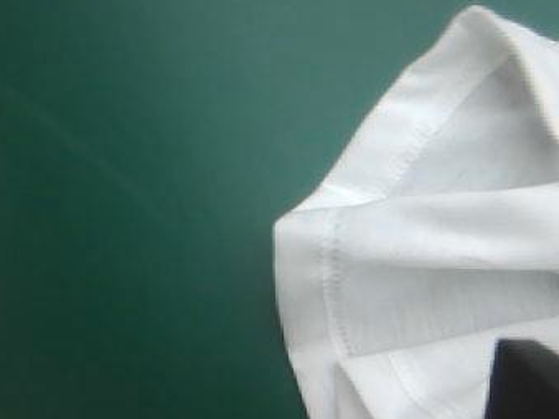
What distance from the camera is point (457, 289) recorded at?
0.898 ft

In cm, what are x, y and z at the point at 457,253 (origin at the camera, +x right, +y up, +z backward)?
(5.8, -1.4, -27.6)

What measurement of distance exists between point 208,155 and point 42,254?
0.07 meters

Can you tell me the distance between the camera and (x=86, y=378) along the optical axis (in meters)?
0.27

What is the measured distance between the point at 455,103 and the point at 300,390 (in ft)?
0.36

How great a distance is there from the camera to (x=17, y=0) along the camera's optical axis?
30.0 cm

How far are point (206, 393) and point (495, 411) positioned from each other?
164 mm

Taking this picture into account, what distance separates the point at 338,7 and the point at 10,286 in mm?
153

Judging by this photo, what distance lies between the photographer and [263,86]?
0.950 feet

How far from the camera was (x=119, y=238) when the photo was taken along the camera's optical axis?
0.923ft

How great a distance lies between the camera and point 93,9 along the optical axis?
0.977 ft

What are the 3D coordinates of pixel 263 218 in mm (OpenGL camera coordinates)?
(-6, -3, -281)

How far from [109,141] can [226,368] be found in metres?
0.09

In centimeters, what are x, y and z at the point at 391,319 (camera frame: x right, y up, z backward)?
(3.6, -3.6, -27.2)

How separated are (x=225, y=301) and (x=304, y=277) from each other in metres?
0.03

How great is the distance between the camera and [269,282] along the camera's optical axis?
0.908 ft

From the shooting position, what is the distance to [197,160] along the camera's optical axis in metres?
0.28

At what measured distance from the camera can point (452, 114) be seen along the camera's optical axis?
0.929ft
